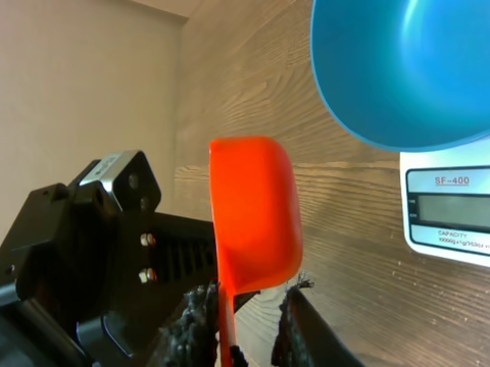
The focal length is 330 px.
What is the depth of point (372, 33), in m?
0.225
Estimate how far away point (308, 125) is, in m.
0.384
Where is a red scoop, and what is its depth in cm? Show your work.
Pixel: (255, 204)
Endpoints: (216, 253), (302, 247)
Size in the image = √((302 - 216)² + (253 - 247)²) = 86 px
True size ≈ 3.0 cm
Depth = focal length · true size / size in the image = 330 · 3.0 / 86 = 11.5 cm
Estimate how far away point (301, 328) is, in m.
0.068
